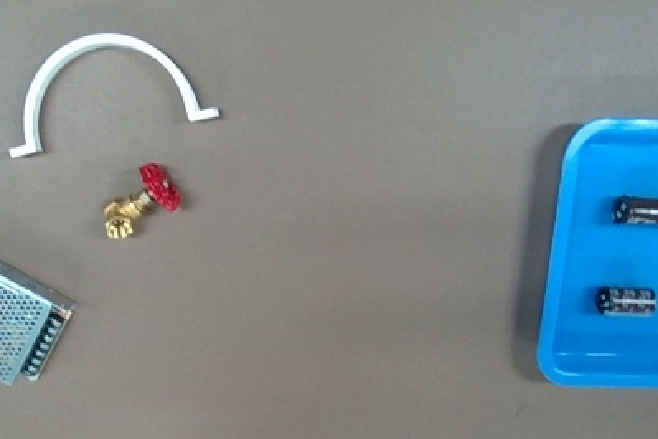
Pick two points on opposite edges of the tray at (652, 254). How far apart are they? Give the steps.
Actual span ≈ 26.3 cm
Edge pixels: (650, 385), (655, 121)
Span in pixels = √((655 - 650)² + (385 - 121)²) = 264 px
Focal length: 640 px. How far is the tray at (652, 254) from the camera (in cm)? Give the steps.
Depth = focal length · actual span / span in pixels = 640 · 26.3 / 264 = 63.8 cm
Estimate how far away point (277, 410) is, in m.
0.685
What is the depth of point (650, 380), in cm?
65.0
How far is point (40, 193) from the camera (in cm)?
63.2
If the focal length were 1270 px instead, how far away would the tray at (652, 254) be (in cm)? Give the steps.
Depth = focal length · actual span / span in pixels = 1270 · 26.3 / 264 = 126.5 cm
